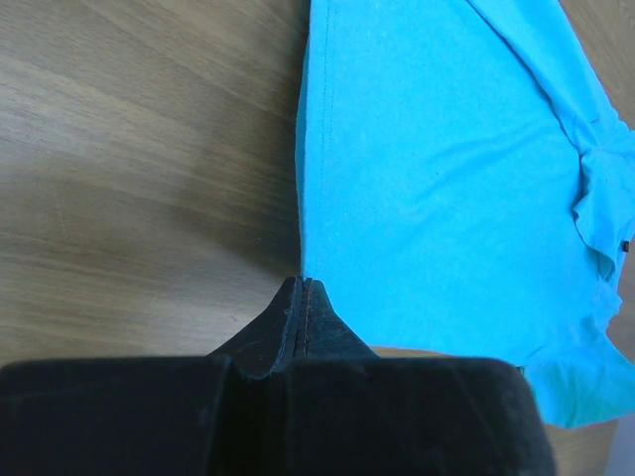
### If you stretched a string from the surface at (228, 156) straight to the surface at (600, 121), how long would it be? Answer in a sentence.
The distance is about 44.6 cm.

### If you stretched a string from the surface at (394, 296) straight to the surface at (535, 299), how long would it be? Answer in a sentence.
The distance is about 22.1 cm.

### If you stretched a string from the surface at (573, 282) straight to the surface at (56, 350), how long would it be? Answer in a sentence.
The distance is about 52.6 cm.

### Depth estimate for the surface at (228, 156), please. Answer in a sentence.
The depth is 21.4 cm.

### Say which is more distant from the camera: the surface at (573, 282) or the surface at (435, 135). Answer in a sentence.
The surface at (573, 282) is the more distant one.

